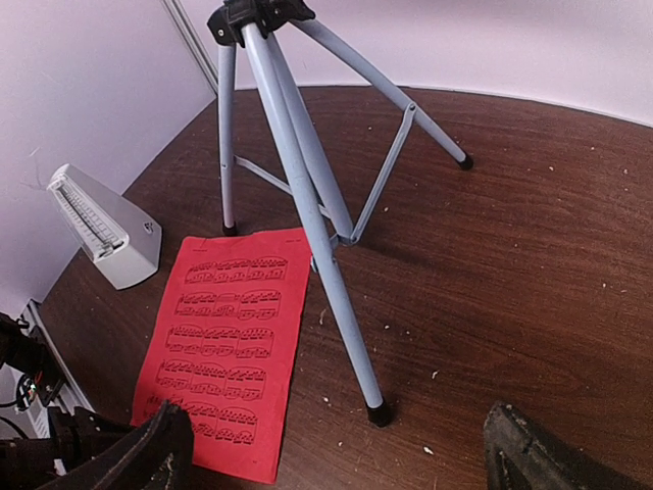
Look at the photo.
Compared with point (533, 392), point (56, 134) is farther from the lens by 303 millimeters.
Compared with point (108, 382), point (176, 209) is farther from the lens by 181 millimeters.
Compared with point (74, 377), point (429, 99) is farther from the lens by 134 millimeters.
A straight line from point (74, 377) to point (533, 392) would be 592 millimeters long.
